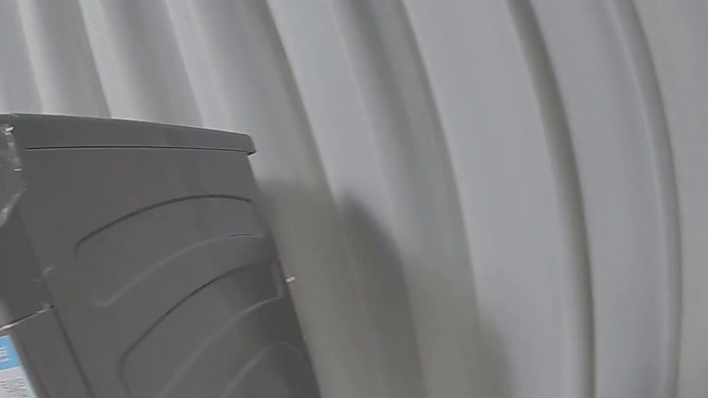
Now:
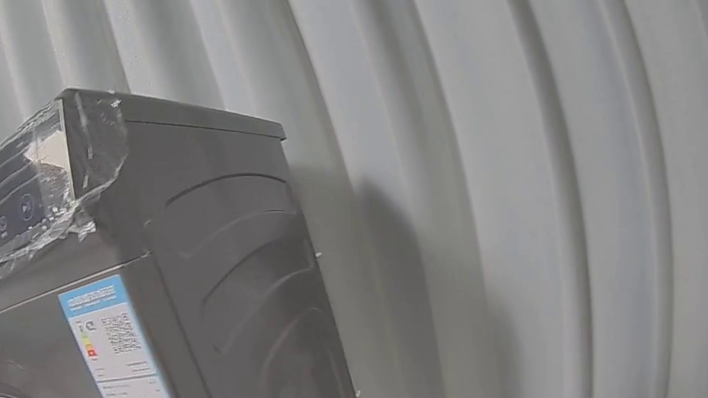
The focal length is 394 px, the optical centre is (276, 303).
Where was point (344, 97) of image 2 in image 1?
[324, 105]
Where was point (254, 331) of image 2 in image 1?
[196, 381]
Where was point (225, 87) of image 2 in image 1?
[200, 95]
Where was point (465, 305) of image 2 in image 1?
[455, 331]
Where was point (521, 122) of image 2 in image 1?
[517, 132]
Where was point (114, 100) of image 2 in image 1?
[7, 126]
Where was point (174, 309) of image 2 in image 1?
[82, 370]
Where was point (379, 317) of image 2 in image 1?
[362, 343]
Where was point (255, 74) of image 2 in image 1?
[229, 82]
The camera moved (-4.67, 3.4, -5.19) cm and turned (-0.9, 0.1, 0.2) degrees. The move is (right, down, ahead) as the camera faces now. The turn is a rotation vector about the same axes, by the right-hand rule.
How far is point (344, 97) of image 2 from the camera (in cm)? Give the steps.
Same point in image 1: (324, 105)
Lens distortion: too large to triangulate
Depth ≈ 66.7 cm
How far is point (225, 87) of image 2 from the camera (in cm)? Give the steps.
Same point in image 1: (200, 95)
Lens distortion: too large to triangulate
Depth ≈ 72.3 cm
